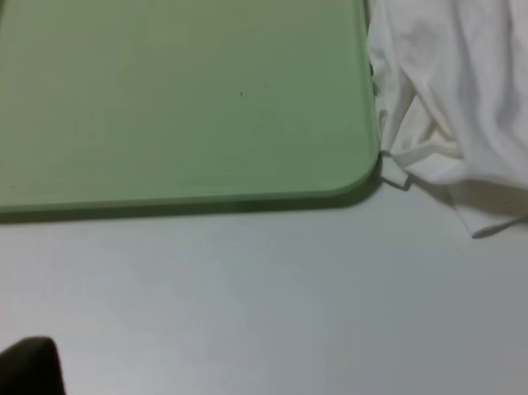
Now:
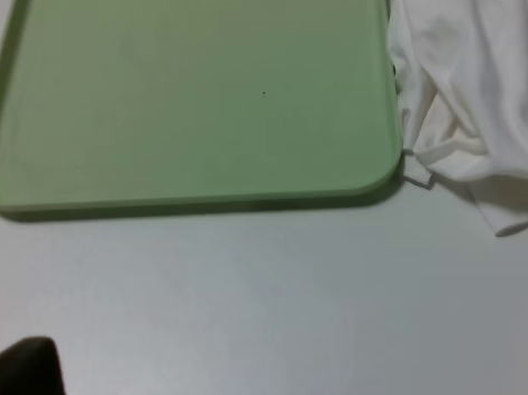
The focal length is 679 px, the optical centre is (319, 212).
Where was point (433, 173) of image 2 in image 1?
[409, 175]
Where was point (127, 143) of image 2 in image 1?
[105, 140]
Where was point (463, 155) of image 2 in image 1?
[439, 158]
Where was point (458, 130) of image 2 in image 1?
[436, 133]
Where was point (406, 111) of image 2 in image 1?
[383, 113]
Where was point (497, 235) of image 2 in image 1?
[473, 236]
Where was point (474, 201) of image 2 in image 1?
[451, 203]
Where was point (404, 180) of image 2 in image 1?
[382, 181]
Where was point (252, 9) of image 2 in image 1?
[234, 7]
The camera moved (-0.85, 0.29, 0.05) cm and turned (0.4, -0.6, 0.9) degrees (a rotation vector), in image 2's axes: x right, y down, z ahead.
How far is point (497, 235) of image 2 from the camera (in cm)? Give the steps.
In image 1: (473, 236)
Lens distortion: small
Corrected for the turn = (473, 236) rotated by (-0.4, 0.6, -0.9) degrees = (481, 238)
Disparity in x = 481 - 497 = -16 px
Pixels from centre = 481 - 319 = 162 px
Depth = (focal length × move right - pixels from centre × move ahead) / disparity = (679 × (-0.85) - 162 × 0.05) / (-16) = (-577.15 - 8.1) / (-16) = -585.25 / (-16) = 36.6 cm
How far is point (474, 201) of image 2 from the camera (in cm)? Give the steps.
In image 1: (451, 203)
Lens distortion: small
Corrected for the turn = (451, 203) rotated by (-0.4, 0.6, -0.9) degrees = (458, 206)
Disparity in x = 458 - 474 = -16 px
Pixels from centre = 458 - 319 = 139 px
Depth = (focal length × move right - pixels from centre × move ahead) / disparity = (679 × (-0.85) - 139 × 0.05) / (-16) = (-577.15 - 6.95) / (-16) = -584.1 / (-16) = 36.5 cm
